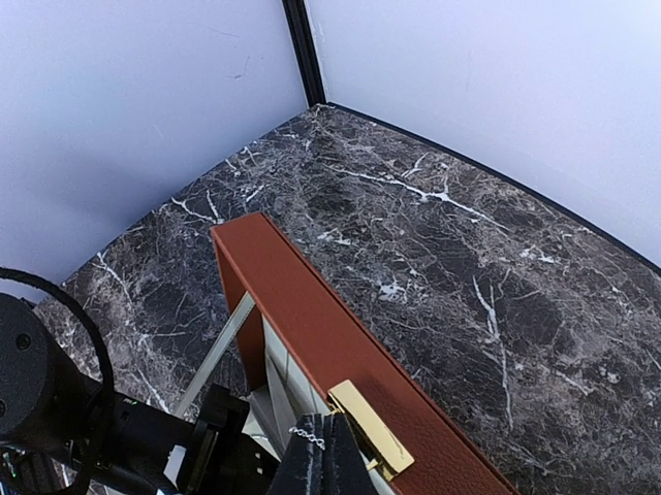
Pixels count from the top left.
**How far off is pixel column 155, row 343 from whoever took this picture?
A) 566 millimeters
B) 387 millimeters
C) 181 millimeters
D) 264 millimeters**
B

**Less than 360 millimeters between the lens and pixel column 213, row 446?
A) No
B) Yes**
B

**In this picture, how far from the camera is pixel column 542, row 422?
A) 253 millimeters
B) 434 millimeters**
A

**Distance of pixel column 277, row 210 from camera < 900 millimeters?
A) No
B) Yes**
B

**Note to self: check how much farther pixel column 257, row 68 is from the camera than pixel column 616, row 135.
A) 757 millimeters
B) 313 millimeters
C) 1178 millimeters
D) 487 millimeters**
B

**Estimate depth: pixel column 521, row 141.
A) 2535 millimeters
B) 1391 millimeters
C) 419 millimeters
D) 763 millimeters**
C

